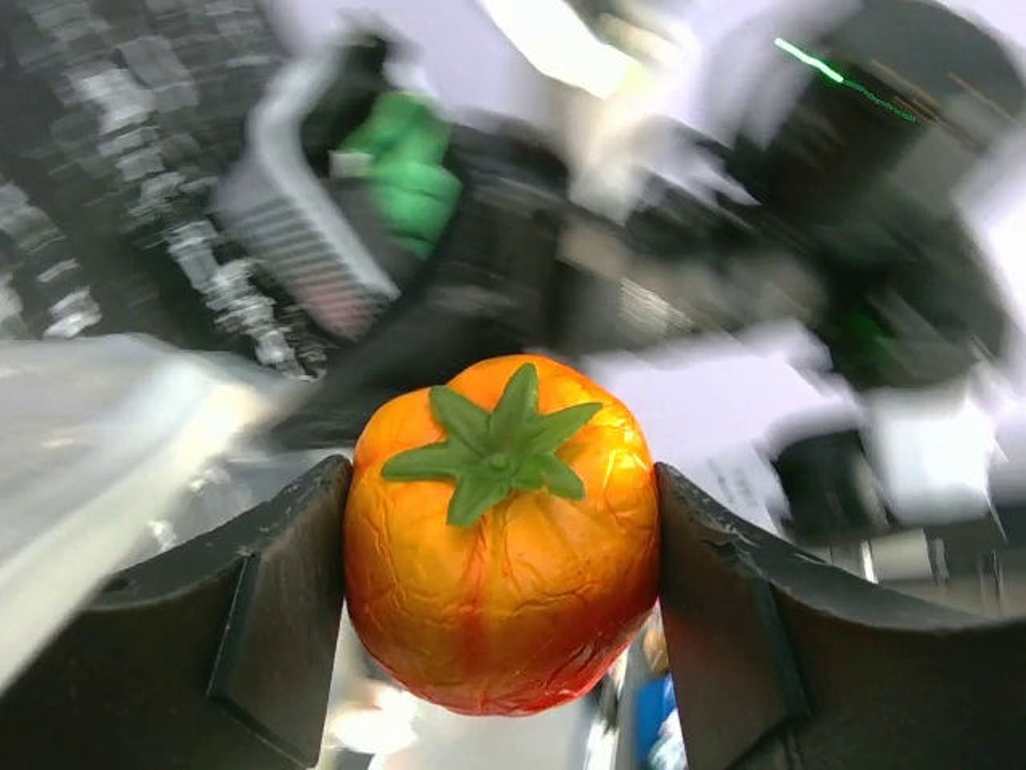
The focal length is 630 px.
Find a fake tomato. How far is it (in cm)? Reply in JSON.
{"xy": [500, 562], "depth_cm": 11.5}
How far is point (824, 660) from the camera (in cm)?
6.0
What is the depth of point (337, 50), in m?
0.478
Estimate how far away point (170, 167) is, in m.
0.473
